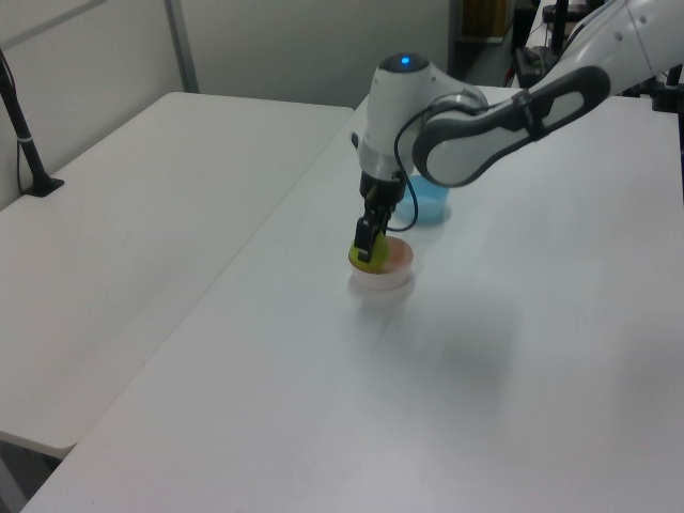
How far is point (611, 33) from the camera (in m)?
0.789
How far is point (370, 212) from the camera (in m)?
1.050
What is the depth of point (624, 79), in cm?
80.8
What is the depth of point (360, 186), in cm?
104.4
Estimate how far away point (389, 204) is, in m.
1.034
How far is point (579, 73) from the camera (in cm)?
78.8
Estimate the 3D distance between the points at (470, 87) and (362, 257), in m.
0.332
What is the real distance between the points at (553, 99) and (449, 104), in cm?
14.5
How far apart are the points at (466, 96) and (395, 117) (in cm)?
10.1
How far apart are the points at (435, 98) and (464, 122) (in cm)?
9.2
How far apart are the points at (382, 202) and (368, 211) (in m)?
0.030
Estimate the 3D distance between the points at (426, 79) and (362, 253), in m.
0.321
